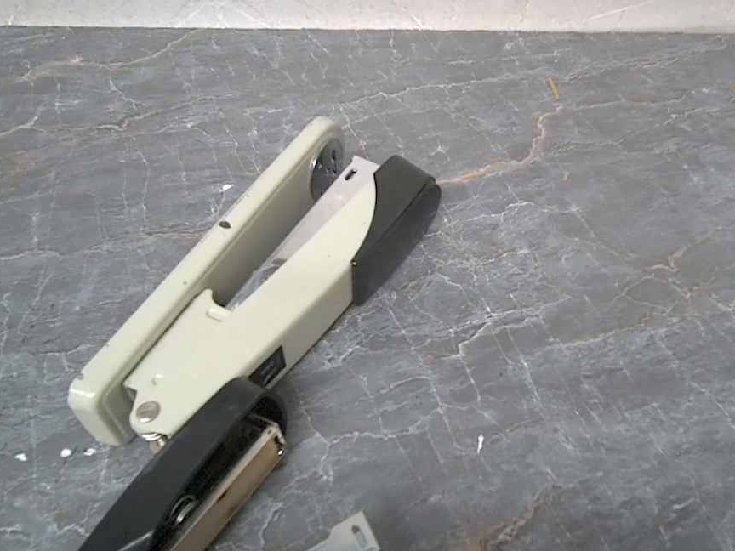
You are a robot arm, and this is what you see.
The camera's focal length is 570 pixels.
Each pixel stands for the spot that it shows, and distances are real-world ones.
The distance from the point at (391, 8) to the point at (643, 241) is 267 millimetres.
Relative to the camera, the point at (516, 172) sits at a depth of 290 millimetres.
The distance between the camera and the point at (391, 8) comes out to 428 millimetres.
